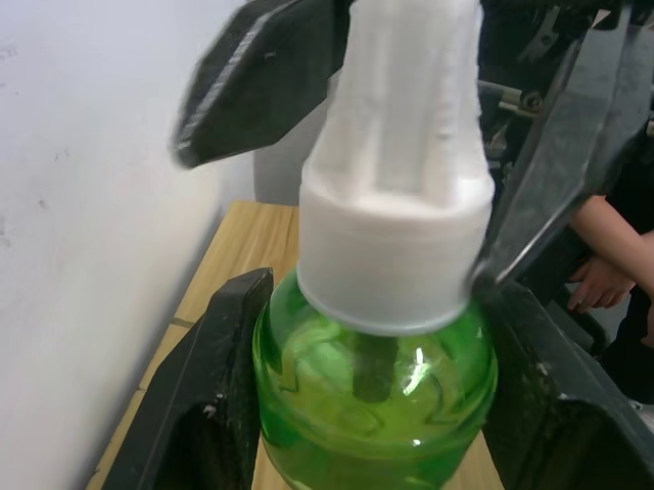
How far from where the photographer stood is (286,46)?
7.5cm

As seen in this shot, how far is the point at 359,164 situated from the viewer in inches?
2.11

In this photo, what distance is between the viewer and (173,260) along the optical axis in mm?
418

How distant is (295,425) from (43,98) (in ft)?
0.811

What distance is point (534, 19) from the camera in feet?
0.326

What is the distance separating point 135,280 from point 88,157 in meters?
0.117

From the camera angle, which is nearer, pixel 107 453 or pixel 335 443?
pixel 335 443

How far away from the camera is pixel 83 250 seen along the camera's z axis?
27.1cm

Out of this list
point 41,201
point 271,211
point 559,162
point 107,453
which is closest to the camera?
point 559,162

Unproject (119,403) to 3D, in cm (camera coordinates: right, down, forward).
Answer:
(-16.9, 13.4, 33.1)

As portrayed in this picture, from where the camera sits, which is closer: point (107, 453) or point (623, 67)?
point (623, 67)

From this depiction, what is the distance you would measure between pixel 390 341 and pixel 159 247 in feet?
1.198

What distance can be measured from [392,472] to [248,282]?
0.139 ft

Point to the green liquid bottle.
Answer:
(375, 372)

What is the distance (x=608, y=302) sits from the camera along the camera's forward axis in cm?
80.4

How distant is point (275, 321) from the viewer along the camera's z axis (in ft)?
0.225

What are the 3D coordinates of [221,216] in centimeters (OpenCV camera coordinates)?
(-14.4, -3.6, 57.2)

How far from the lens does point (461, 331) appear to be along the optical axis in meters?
0.064
